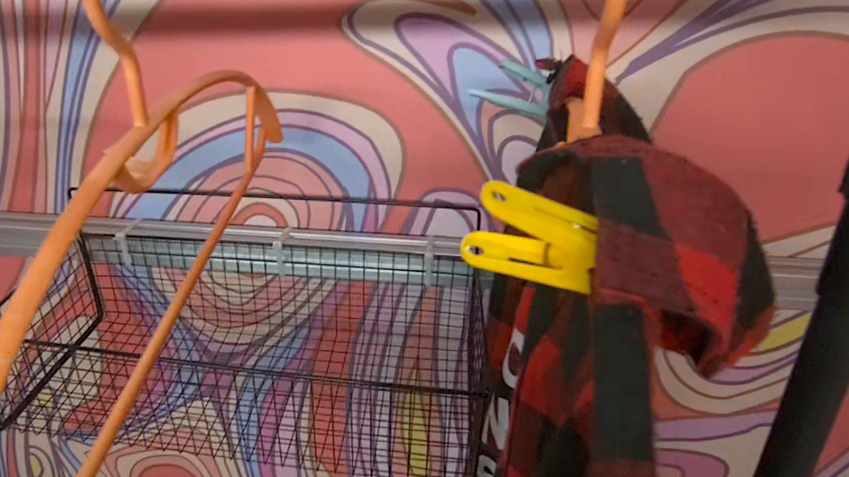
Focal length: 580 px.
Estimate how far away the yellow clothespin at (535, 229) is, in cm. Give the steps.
Physical size: about 2.4 cm
Edges: (523, 279), (544, 197)
Apparent size = sqrt((544 - 523)^2 + (279 - 197)^2) = 85 px
Depth = focal length * physical size / apparent size = 580 * 2.4 / 85 = 16.4 cm
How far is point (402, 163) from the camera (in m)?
0.527
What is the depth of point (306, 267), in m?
0.524
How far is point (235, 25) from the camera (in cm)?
50.0
